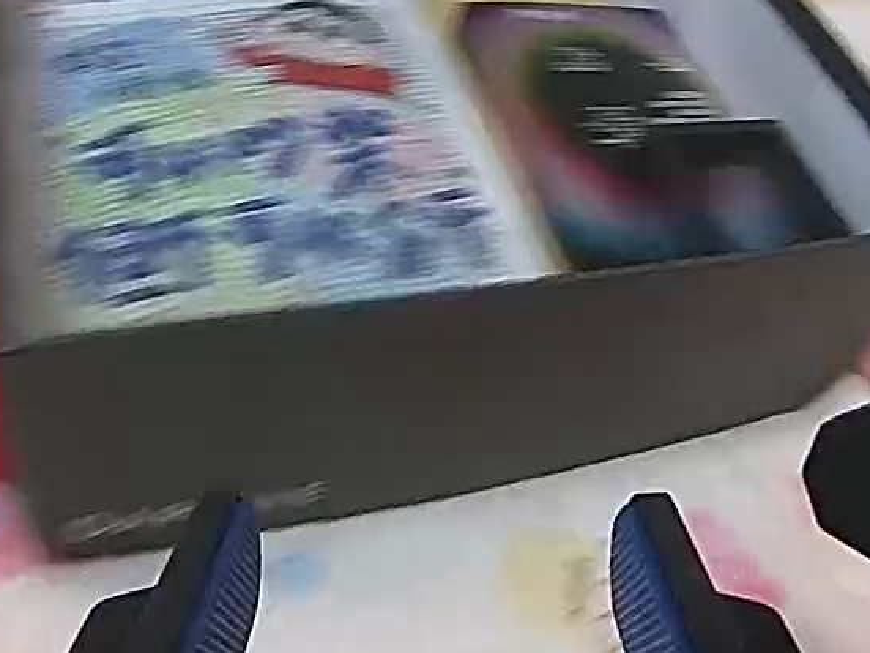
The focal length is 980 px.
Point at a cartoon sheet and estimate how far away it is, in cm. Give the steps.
Location: (260, 142)
Edge pixels: (46, 164), (481, 128)
Apparent span = √((481 − 46)² + (164 − 128)²) = 436 px
True span ≈ 15.3 cm
Depth = focal length × true span / apparent span = 980 × 15.3 / 436 = 34.4 cm
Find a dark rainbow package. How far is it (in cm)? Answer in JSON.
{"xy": [591, 79], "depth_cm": 38.8}
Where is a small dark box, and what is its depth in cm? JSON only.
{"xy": [749, 190], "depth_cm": 35.4}
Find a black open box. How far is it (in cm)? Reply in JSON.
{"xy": [481, 379], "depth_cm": 24.9}
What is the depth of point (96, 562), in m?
0.26
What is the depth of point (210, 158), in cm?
31.4
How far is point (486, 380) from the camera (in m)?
0.25
